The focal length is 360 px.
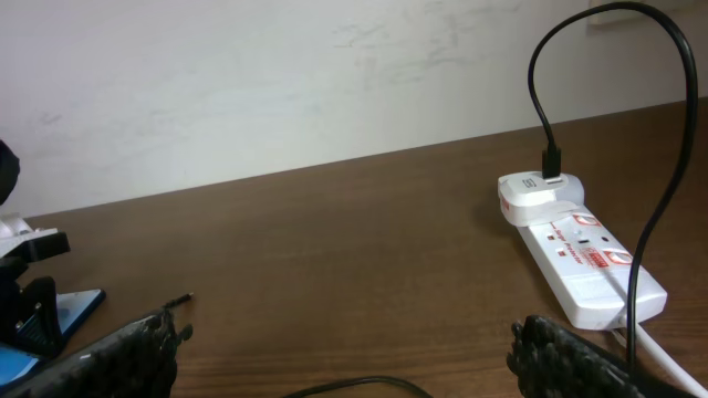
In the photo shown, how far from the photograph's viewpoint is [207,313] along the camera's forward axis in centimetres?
36.5

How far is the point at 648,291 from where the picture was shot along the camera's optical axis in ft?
0.841

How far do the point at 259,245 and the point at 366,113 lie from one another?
0.925ft

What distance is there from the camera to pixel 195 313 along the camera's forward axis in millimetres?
369

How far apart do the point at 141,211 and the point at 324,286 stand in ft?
1.445

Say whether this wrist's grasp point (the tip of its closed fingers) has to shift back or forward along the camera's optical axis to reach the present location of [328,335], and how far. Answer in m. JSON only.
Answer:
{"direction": "forward", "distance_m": 0.214}

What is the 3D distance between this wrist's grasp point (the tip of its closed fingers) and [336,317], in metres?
0.242

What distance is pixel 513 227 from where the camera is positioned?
386 mm

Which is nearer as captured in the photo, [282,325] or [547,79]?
[282,325]

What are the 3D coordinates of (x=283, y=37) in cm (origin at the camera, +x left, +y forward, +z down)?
(10.2, 54.2, -24.4)

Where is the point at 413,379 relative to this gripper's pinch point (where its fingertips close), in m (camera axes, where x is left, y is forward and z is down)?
(-0.045, 0.164, 0.097)

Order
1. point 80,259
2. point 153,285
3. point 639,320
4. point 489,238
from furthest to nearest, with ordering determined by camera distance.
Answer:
point 80,259 → point 153,285 → point 489,238 → point 639,320

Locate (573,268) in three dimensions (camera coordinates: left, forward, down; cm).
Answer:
(-17.9, 28.7, 5.7)

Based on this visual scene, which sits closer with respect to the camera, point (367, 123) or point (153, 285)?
point (153, 285)

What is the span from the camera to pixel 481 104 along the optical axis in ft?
1.901

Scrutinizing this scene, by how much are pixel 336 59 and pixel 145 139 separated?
367 millimetres

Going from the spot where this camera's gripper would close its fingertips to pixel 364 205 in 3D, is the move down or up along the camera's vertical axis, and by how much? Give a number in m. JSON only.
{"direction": "up", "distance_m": 0.025}

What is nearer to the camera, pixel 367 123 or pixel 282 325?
pixel 282 325

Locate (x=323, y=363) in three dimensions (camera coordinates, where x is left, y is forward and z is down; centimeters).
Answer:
(2.2, 28.6, 13.2)

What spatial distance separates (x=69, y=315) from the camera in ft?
1.298

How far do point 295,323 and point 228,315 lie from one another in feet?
0.248

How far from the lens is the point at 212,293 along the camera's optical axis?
1.285ft

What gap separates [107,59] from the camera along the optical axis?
567 millimetres

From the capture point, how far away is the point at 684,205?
0.360 meters

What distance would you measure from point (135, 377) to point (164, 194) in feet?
2.207

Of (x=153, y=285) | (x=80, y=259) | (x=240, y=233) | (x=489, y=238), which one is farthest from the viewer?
(x=80, y=259)

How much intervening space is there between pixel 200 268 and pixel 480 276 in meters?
0.324
